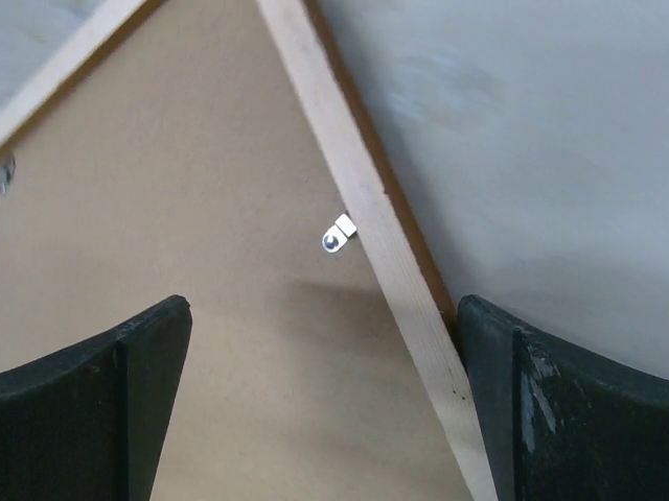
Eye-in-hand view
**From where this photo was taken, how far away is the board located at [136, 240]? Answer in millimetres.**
Its depth is about 215 millimetres.

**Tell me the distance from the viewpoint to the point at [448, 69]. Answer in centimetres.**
Around 15.9 centimetres.

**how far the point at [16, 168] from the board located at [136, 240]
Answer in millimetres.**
Approximately 102 millimetres.

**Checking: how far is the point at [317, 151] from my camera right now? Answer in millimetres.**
I'd estimate 171 millimetres.

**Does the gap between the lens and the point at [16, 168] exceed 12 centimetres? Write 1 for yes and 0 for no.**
1

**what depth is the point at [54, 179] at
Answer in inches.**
Roughly 9.4 inches.

